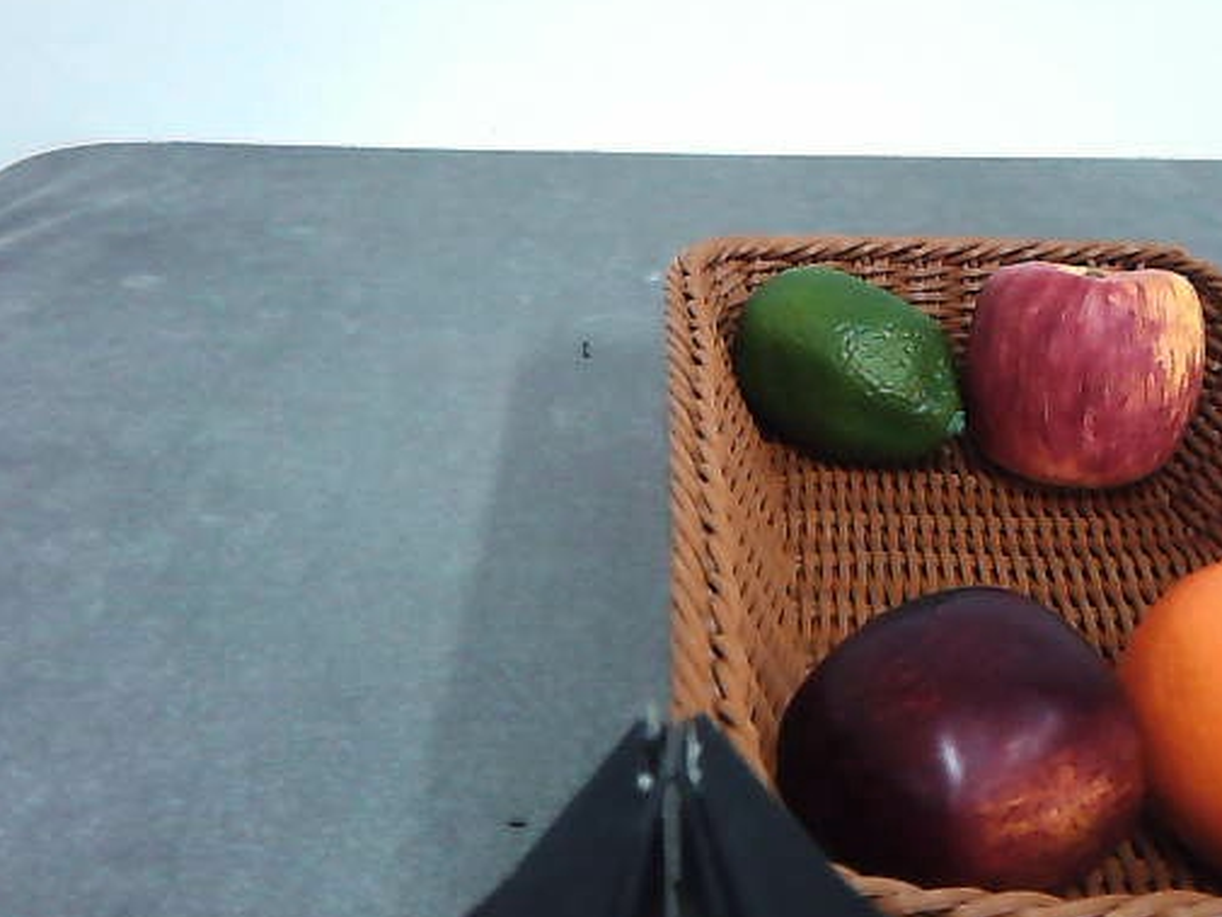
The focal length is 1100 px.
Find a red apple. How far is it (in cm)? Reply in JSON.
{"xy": [1082, 366], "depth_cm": 32.5}
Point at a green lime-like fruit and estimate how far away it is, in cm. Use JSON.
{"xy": [848, 373], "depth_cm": 34.6}
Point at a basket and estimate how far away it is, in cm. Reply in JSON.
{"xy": [792, 548], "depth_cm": 33.2}
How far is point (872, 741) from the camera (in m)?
0.202
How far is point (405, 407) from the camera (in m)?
0.422
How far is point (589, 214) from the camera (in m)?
0.613
